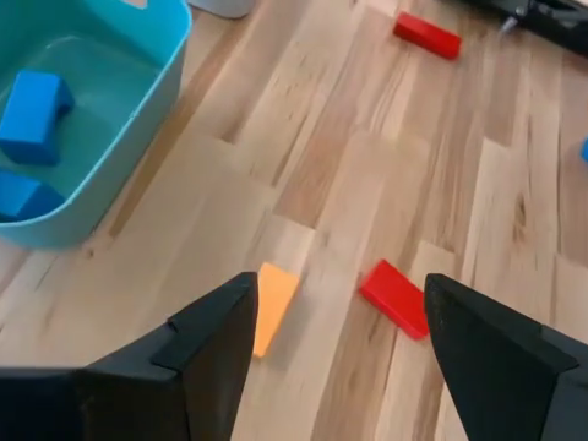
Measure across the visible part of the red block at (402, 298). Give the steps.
True span: about 3.2 cm
Edge pixels: (387, 317), (414, 285)
Span in pixels = sqrt((414 - 387)^2 + (317 - 285)^2) = 42 px
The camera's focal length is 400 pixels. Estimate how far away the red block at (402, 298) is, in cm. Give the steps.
Distance = focal length * true span / span in pixels = 400 * 3.2 / 42 = 30.5 cm
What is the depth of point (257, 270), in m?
0.30
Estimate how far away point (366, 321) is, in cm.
30.2
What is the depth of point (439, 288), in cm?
9.7
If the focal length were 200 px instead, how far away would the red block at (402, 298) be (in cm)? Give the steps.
Distance = focal length * true span / span in pixels = 200 * 3.2 / 42 = 15.2 cm
